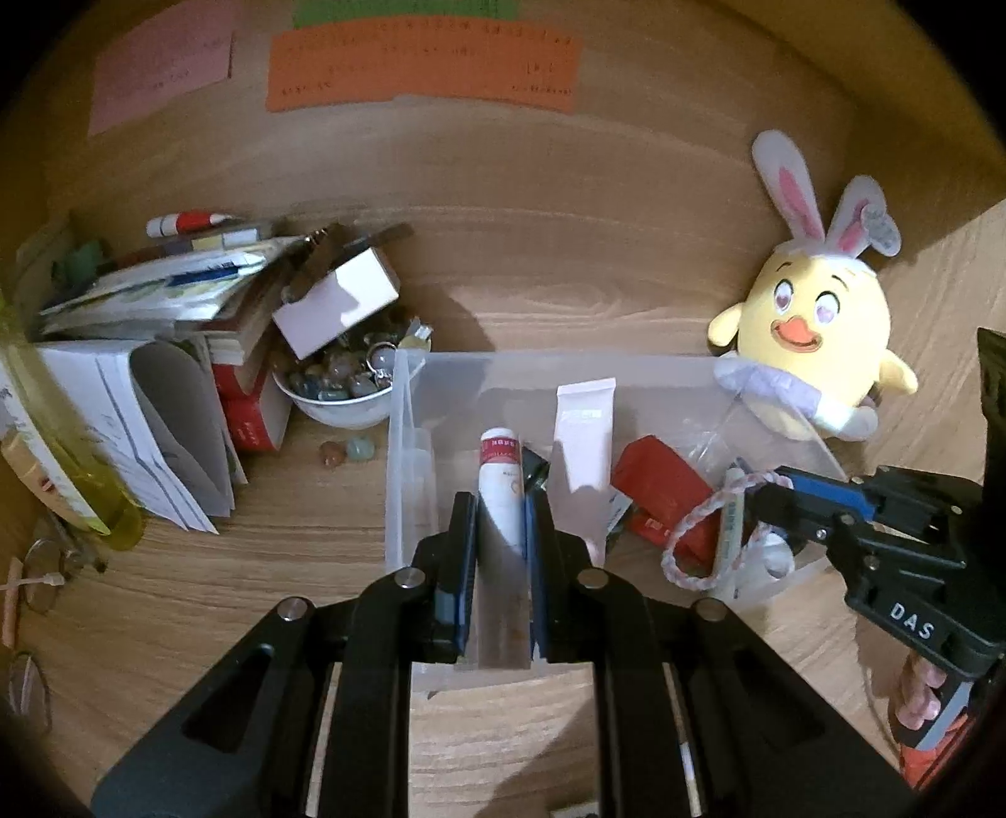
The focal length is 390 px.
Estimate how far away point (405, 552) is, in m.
0.124
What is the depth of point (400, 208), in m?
0.237
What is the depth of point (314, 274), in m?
0.181
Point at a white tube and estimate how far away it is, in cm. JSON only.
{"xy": [585, 413], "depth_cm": 19.6}
